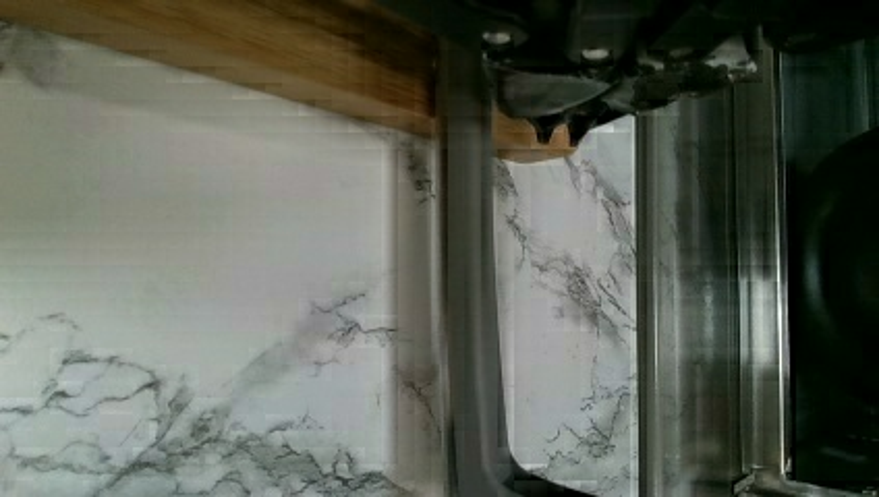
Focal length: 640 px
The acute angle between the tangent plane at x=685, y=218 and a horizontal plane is 55°.
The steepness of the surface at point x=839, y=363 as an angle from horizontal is 75°.
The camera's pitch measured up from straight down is 42°.
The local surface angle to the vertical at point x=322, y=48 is 86°.
